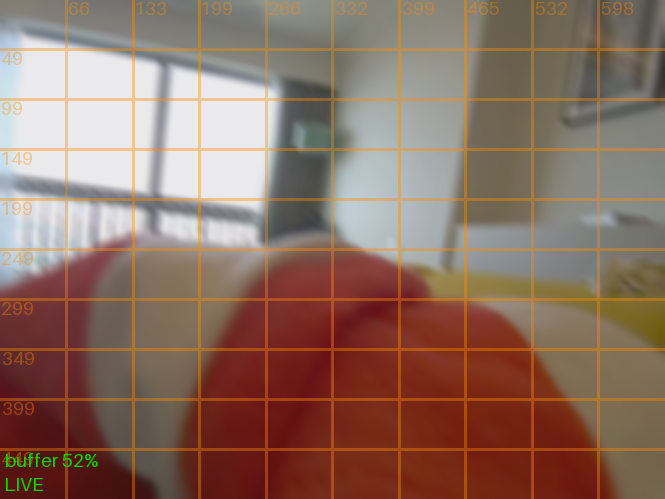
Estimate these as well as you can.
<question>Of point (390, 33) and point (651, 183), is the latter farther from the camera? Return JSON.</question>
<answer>{"result": false}</answer>
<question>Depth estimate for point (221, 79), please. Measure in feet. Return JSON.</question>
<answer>{"result_ft": 12.0}</answer>
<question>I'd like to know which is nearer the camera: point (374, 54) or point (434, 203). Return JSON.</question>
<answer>{"result": "point (434, 203)"}</answer>
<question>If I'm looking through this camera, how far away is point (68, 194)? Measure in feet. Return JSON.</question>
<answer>{"result_ft": 10.7}</answer>
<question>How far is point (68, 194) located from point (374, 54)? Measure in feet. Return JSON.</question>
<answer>{"result_ft": 7.8}</answer>
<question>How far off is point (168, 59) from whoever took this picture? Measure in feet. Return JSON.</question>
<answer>{"result_ft": 11.5}</answer>
